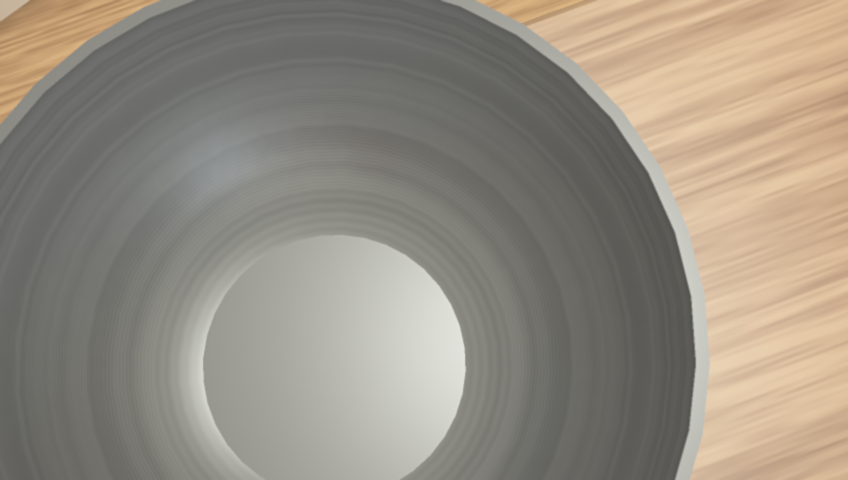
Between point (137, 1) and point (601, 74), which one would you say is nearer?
point (601, 74)

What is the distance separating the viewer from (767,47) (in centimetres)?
35.9

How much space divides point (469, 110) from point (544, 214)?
0.033m

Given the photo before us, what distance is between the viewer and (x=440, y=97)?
1.066ft

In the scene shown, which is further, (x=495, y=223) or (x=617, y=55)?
(x=617, y=55)

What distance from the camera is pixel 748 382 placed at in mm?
344

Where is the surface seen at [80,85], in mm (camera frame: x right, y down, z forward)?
(-81, -36, 298)

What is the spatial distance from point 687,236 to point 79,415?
6.23 inches

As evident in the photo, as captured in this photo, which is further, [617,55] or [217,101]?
[617,55]

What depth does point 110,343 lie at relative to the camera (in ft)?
1.090

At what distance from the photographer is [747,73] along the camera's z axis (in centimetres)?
35.8

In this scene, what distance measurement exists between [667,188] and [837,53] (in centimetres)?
10.5

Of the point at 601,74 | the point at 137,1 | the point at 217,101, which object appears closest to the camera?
the point at 217,101

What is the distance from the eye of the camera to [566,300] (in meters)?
0.327

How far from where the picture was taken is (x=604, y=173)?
30.4 cm

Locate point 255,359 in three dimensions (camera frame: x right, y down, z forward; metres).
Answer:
(-0.046, 0.032, 0.342)

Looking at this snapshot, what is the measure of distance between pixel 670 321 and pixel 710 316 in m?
0.058

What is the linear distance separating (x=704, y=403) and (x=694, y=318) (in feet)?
0.061

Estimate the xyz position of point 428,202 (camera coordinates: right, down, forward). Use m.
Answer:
(0.001, -0.010, 0.344)

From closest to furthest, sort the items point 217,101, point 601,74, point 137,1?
point 217,101 < point 601,74 < point 137,1

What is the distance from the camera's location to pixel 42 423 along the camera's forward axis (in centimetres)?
31.3

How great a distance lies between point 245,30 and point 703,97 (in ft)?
0.432

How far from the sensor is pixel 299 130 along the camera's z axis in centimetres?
33.8
